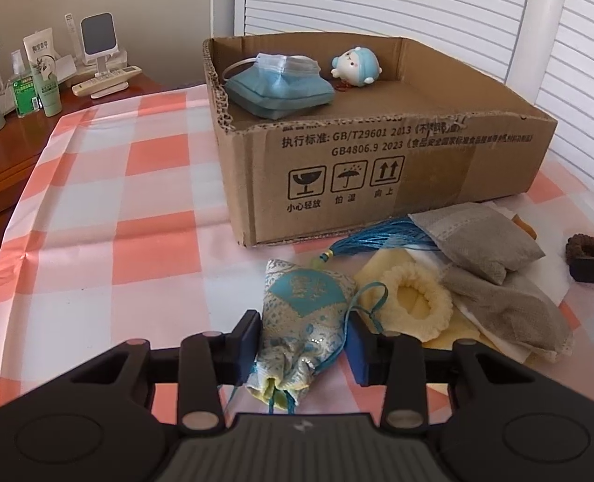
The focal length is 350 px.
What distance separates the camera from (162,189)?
0.794ft

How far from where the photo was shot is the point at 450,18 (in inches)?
16.89

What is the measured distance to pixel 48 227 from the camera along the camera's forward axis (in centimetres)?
20.2

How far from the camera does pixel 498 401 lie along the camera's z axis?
0.196 ft

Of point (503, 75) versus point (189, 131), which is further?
point (503, 75)

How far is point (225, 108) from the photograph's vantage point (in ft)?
0.54

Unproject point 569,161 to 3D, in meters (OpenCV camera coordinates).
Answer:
(0.374, -0.109, 0.362)

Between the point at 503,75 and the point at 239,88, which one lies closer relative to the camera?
the point at 239,88

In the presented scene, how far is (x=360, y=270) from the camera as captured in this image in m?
0.19

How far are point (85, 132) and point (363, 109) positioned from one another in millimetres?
289

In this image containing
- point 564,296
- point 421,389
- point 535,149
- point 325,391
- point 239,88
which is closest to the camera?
point 421,389

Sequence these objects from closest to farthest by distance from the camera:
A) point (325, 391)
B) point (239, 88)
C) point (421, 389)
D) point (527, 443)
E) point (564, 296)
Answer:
point (527, 443), point (421, 389), point (325, 391), point (564, 296), point (239, 88)

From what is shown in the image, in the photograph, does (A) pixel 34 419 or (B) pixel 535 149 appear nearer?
(A) pixel 34 419

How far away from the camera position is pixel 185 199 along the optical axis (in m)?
0.23

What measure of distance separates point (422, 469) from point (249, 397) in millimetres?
108

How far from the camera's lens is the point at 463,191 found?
0.22 meters

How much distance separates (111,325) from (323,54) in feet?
1.16

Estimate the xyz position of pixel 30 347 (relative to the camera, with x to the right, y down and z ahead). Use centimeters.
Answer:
(-14.5, 5.8, 14.2)

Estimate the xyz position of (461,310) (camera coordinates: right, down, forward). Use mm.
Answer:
(86, 36, 165)

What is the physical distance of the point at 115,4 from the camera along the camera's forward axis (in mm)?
609

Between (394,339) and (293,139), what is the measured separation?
101 millimetres

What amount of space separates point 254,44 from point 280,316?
31.3 centimetres

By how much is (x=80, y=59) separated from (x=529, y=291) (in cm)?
84.0
